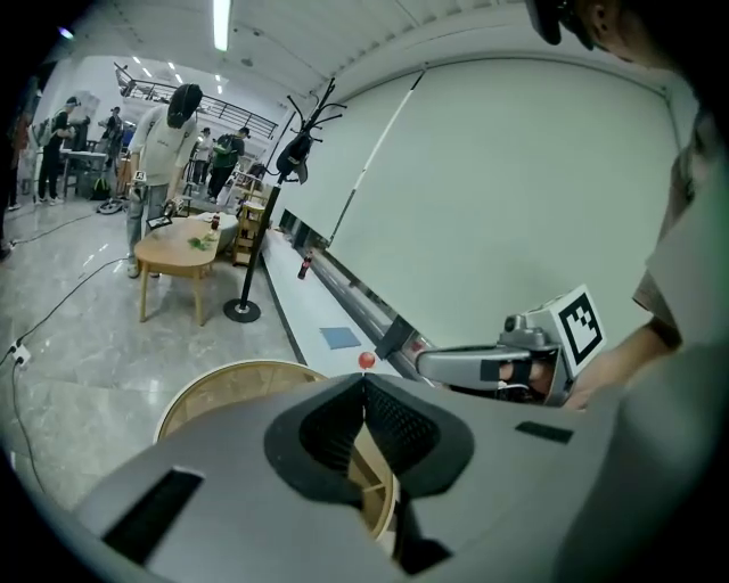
Judging by depth only, is pixel (484, 223) nearer to the viewer than the coat stand @ (285, 171)? (yes/no) -> yes
From this vantage point, how far off is pixel (521, 342)? A rough figure will do. Say it as you would aloud. -> one hundred forty millimetres
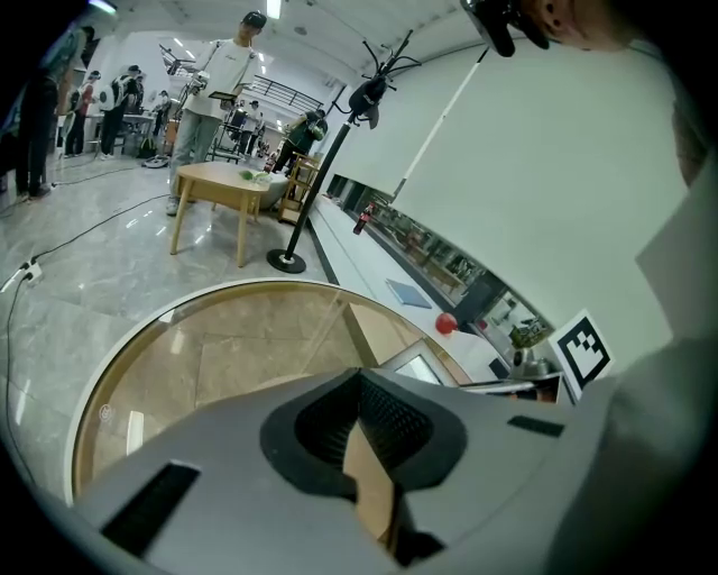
Judging by depth only, is the coat stand @ (321, 176) nearer to the viewer than the wooden table @ (219, 181)? (yes/no) -> no
From this vantage point, how far off is pixel (279, 216)? A rough figure will do. Say it as you would aloud. -> one thousand seven hundred fifty-five millimetres
